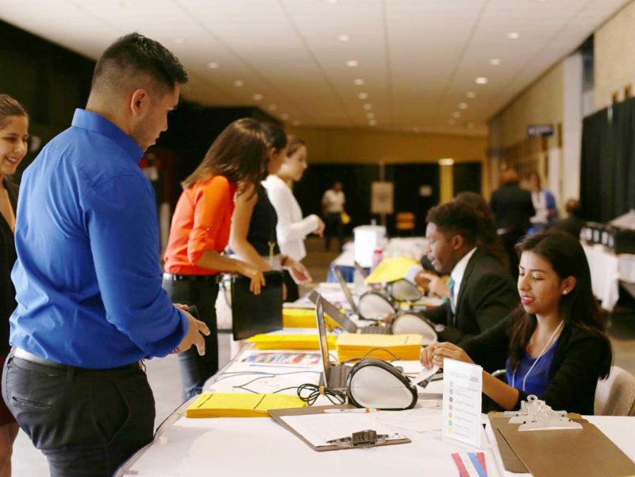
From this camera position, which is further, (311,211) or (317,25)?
(311,211)

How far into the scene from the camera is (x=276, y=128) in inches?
143

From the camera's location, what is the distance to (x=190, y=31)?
380 inches

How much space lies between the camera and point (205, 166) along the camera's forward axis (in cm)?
313

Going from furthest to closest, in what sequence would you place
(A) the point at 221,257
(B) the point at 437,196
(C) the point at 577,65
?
(B) the point at 437,196, (C) the point at 577,65, (A) the point at 221,257

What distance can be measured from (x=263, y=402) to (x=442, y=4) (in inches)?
274

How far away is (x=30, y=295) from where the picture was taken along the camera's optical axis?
1.63m

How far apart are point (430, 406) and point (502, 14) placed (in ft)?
24.6

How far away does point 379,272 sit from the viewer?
14.2ft

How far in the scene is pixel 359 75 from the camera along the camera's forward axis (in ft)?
43.9

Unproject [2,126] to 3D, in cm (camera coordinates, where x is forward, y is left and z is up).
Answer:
(245, 101, 36)

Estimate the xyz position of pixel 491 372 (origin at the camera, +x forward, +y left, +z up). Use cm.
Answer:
(276, -63, -48)

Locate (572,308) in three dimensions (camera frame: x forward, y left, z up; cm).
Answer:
(230, -77, -21)

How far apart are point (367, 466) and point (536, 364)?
92 centimetres

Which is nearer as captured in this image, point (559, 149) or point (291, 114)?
point (559, 149)

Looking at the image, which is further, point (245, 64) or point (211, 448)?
point (245, 64)

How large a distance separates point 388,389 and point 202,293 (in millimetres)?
1241

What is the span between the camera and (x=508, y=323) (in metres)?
2.59

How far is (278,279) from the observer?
10.4 feet

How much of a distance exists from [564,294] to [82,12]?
303 inches

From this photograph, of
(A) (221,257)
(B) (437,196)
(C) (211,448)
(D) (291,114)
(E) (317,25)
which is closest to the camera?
(C) (211,448)

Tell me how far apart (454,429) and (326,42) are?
9.21 meters

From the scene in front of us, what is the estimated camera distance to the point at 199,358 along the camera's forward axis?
2.99 meters
